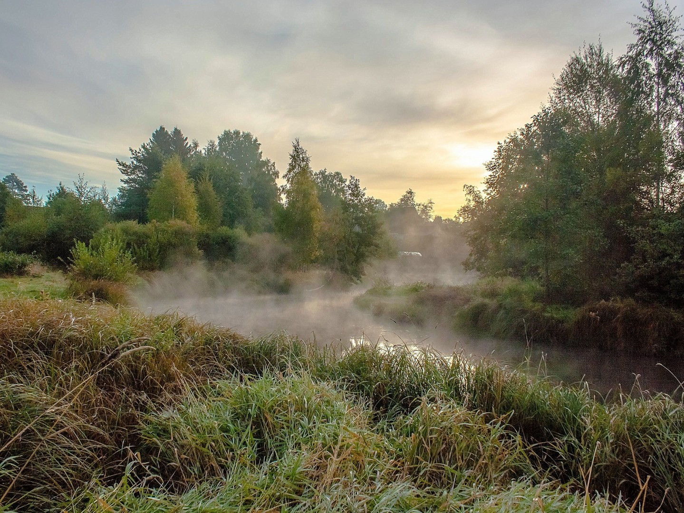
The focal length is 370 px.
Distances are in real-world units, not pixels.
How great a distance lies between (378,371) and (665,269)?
27.7 feet

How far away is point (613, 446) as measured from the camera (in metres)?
2.97

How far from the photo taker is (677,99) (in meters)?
11.4

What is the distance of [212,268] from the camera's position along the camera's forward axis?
668 inches

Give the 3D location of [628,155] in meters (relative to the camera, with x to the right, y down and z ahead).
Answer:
(7.92, -2.80, 10.23)

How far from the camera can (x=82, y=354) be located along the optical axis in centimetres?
414

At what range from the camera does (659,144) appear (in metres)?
9.50

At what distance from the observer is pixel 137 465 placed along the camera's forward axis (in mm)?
2803

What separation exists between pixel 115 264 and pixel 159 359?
6.85 meters

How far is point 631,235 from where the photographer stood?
365 inches

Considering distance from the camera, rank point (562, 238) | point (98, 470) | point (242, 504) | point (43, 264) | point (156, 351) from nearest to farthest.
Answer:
point (242, 504) → point (98, 470) → point (156, 351) → point (562, 238) → point (43, 264)

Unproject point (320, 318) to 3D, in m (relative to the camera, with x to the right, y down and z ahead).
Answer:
(-0.76, 2.14, 12.83)

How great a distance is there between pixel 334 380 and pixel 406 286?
1357 centimetres

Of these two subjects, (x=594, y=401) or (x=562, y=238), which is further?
(x=562, y=238)

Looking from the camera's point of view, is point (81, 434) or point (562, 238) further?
point (562, 238)

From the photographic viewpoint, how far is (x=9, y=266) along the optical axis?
11555mm

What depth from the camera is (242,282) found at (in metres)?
17.0

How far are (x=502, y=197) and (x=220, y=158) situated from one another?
109 feet

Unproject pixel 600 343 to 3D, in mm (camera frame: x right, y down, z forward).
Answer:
(6382, 2145, 9141)

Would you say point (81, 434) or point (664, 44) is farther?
point (664, 44)

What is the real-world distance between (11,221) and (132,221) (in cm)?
736

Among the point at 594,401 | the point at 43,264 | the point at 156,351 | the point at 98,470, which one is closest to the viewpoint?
the point at 98,470

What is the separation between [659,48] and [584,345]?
32.6ft
